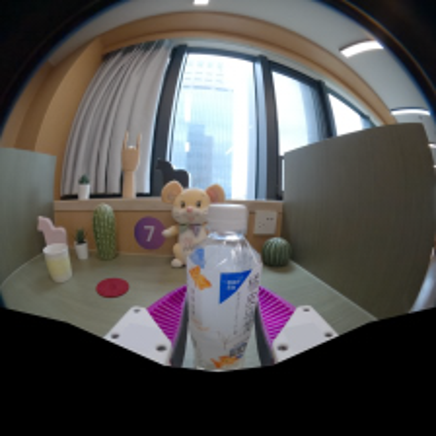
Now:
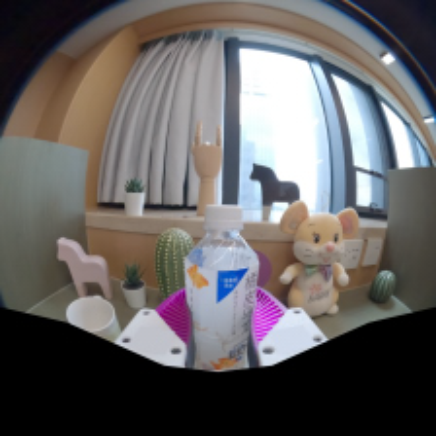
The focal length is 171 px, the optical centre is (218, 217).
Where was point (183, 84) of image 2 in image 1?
[126, 96]
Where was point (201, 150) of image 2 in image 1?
[125, 153]
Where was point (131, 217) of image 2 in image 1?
[81, 201]
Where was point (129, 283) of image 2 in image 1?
[78, 240]
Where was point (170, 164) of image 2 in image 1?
[111, 162]
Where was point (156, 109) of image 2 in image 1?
[104, 119]
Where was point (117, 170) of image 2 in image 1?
[75, 169]
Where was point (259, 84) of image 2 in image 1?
[196, 87]
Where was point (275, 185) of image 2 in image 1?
[170, 173]
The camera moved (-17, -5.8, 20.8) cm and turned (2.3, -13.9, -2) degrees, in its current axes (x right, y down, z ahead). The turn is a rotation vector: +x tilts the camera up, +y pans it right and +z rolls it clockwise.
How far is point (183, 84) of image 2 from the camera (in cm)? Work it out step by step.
Same point in image 1: (126, 96)
Lens distortion: too large to triangulate
Depth ≈ 63.4 cm
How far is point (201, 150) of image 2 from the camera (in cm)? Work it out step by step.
Same point in image 1: (125, 153)
Lens distortion: too large to triangulate
Depth ≈ 45.4 cm
